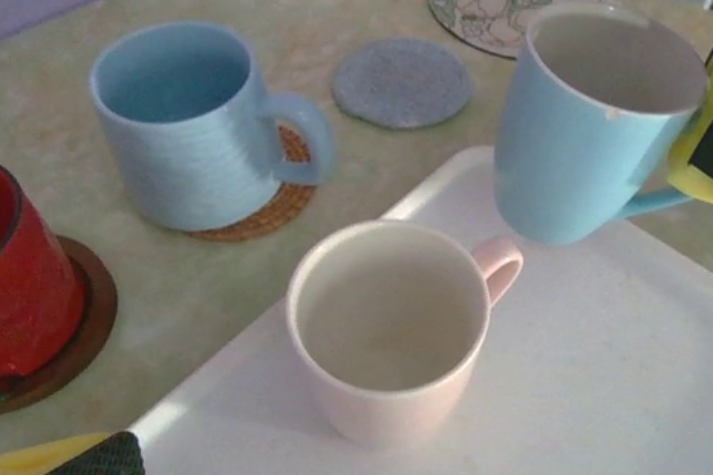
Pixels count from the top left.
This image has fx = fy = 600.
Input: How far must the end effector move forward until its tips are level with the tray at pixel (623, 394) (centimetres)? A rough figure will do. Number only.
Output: 18
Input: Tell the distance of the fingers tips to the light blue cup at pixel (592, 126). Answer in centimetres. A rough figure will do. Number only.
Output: 18
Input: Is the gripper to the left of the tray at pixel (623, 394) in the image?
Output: Yes.
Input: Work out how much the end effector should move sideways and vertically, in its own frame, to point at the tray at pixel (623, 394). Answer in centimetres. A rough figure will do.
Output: right: 11 / down: 16
